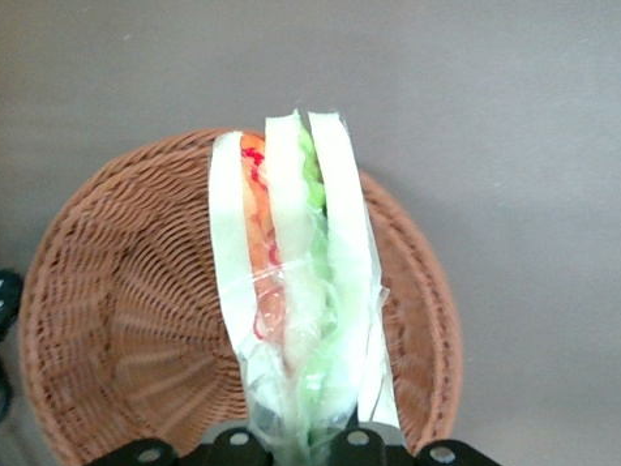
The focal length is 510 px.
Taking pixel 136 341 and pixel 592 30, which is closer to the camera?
pixel 592 30

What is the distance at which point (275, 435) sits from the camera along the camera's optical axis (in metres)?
0.119

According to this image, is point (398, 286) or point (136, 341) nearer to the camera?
point (398, 286)

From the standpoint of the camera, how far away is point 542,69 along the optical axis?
13.04 inches

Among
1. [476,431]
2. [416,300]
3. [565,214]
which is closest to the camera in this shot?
[416,300]

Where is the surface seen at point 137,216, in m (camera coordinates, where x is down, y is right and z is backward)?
(-0.012, -0.119, -0.361)

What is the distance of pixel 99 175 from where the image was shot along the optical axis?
32.9cm

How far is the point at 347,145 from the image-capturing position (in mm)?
172

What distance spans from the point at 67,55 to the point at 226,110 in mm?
125

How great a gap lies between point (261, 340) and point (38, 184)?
333mm

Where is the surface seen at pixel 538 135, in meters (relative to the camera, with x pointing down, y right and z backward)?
(-0.067, 0.157, -0.336)

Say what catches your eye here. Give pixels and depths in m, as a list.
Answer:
- round reddish-brown wicker basket (140, 308): 0.379 m

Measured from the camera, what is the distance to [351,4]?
13.66 inches

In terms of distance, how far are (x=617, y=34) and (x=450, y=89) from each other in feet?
0.378

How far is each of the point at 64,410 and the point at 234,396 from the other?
115mm

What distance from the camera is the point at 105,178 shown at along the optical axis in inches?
12.98

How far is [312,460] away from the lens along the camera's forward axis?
4.54 inches

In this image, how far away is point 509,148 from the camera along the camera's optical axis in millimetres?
340
